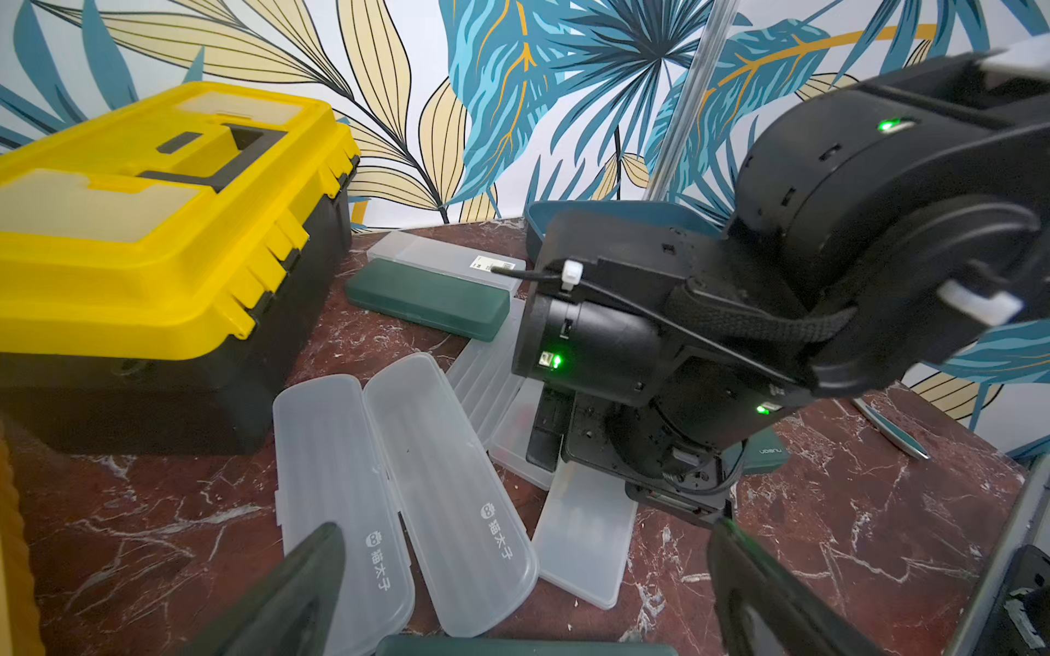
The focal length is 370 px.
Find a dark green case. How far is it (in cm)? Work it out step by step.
Position in the image: (461, 306)
Opposite edges: (350, 278), (505, 318)
Apparent size = √((505 − 350)² + (318 − 278)²) = 160 px
Actual size ≈ 19.8 cm
Depth = focal length × actual size ÷ apparent size = 370 × 19.8 ÷ 160 = 45.8 cm
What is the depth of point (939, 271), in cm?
9.5
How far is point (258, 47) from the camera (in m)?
0.43
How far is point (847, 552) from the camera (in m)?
0.34
